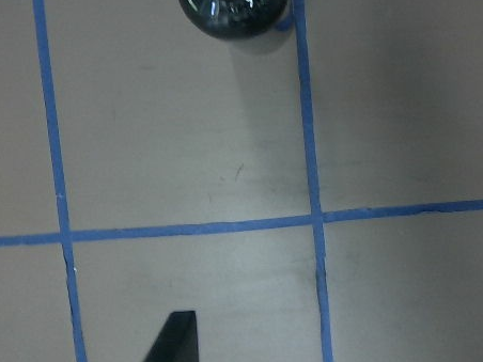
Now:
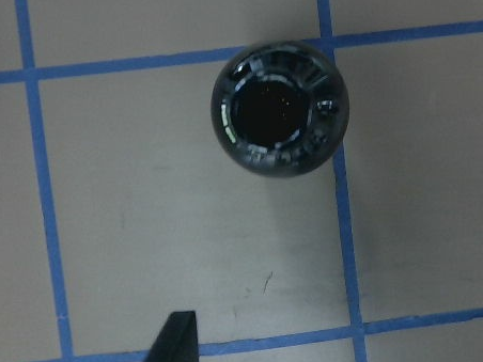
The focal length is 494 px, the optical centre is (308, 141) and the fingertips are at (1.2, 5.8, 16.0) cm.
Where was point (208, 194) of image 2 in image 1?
[189, 93]
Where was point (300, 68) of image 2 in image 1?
out of view
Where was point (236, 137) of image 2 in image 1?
[197, 5]
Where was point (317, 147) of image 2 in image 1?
[260, 14]
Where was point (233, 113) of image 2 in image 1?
out of view
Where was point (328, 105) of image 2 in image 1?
out of view
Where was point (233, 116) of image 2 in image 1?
out of view
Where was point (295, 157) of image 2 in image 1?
[243, 19]
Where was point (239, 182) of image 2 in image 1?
[215, 82]
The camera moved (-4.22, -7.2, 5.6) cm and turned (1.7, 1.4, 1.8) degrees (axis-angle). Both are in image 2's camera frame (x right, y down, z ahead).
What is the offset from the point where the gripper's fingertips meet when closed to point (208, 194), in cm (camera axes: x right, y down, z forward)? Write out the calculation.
Same point in image 1: (189, 93)
Lens distortion: small
Without the rotation = (189, 93) rotated by (-1.7, -1.4, -1.8) degrees = (175, 111)
Parallax in y = 111 - 194 = -83 px
Pixels from centre = 111 - 141 = -30 px
Depth = (focal length * move down - pixels from centre * move ahead) / parallax = (494 * (-7.2) - (-30) * 5.6) / (-83) = (-3556.8 - (-168)) / (-83) = -3388.8 / (-83) = 40.8 cm
Right of the camera = (x - centre x) * depth / focal length = (208 - 308) * 40.8 / 494 = -8.3 cm
Down from the camera = (y - centre y) * depth / focal length = (194 - 141) * 40.8 / 494 = 4.4 cm
Offset = (right, down, depth) - fingertips = (-8.3, 4.4, 40.8) - (1.2, 5.8, 16.0) = (-9.5, -1.4, 24.8) cm
If I closed now, would that point be between the fingertips? no
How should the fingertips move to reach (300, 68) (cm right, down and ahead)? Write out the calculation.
Same point in image 1: out of view, so can't triangulate
Depth ≈ 24.2 cm
Right of the camera = (x - centre x) * depth / focal length = (300 - 308) * 24.2 / 494 = -0.4 cm
Down from the camera = (y - centre y) * depth / focal length = (68 - 141) * 24.2 / 494 = -3.6 cm
Offset = (right, down, depth) - fingertips = (-0.4, -3.6, 24.2) - (1.2, 5.8, 16.0) = (-1.6, -9.4, 8.2) cm
If I closed now, would that point be between the fingertips? no
